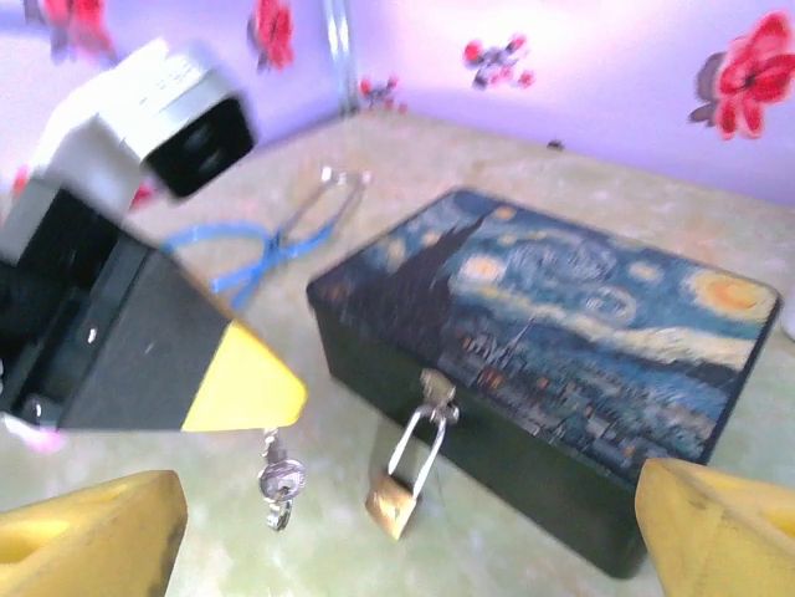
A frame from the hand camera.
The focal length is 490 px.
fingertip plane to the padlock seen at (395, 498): 13.2 cm.
